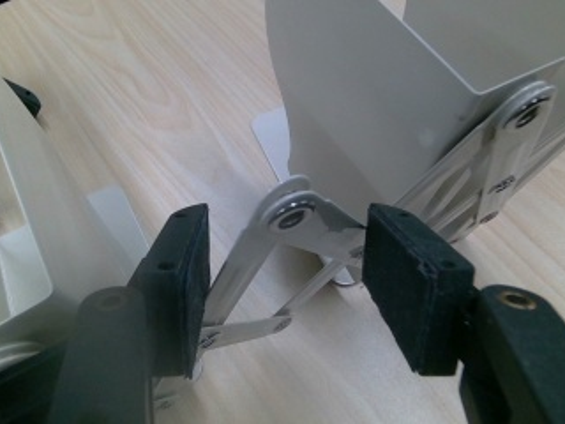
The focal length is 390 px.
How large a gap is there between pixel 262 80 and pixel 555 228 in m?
0.216

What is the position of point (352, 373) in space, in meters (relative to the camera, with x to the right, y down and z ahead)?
(0.035, 0.082, 0.198)

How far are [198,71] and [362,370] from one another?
0.240m

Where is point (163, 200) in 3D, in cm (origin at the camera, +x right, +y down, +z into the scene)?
(-7.7, -0.7, 24.3)

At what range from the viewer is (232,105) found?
281 mm

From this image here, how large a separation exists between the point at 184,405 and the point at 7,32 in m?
0.347

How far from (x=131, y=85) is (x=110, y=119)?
0.035m

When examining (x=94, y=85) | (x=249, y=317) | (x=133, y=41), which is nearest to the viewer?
(x=249, y=317)

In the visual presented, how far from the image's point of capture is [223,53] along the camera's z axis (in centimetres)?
30.7

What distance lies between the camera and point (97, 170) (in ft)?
0.829

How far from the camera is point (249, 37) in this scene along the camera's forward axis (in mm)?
316

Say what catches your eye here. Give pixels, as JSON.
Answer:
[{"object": "link pivot", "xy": [295, 214]}]

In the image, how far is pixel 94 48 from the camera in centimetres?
30.9

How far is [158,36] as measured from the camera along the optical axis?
31.6 centimetres

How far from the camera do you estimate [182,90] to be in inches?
11.31

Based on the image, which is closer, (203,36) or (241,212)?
(241,212)

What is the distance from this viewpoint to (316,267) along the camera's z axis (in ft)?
0.734

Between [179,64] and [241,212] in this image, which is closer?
[241,212]
